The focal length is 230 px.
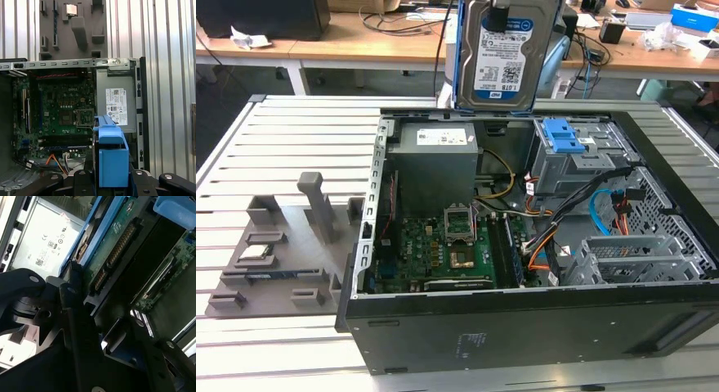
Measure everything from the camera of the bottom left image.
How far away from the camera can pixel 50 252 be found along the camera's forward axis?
0.33 meters

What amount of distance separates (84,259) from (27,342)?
1.762 feet

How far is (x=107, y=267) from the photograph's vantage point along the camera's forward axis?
121 millimetres

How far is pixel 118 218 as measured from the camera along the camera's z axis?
136mm

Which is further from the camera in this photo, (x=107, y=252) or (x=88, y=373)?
(x=107, y=252)

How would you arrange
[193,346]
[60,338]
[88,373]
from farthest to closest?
1. [193,346]
2. [60,338]
3. [88,373]

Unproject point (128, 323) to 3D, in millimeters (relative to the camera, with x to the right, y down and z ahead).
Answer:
(16, 16, 122)

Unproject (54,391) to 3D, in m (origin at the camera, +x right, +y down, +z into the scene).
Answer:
(-0.013, 0.029, 0.066)

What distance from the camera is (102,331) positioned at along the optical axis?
0.441ft

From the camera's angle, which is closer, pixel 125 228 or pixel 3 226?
pixel 125 228

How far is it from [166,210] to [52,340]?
2.96 inches

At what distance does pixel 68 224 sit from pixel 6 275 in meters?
0.23

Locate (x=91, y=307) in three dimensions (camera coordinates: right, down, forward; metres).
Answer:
(-0.004, 0.008, 0.130)

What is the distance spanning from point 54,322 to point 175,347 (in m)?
0.07

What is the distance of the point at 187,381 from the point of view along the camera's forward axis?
102mm

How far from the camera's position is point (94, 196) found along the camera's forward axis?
430 millimetres

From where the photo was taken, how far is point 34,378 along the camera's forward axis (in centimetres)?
6.6

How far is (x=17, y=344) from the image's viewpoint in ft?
2.08

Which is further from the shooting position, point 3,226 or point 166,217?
point 3,226

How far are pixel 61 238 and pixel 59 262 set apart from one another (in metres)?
0.04

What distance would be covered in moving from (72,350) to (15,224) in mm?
268

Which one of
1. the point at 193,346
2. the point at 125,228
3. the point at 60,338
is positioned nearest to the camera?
the point at 60,338

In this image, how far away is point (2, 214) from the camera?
0.29 meters
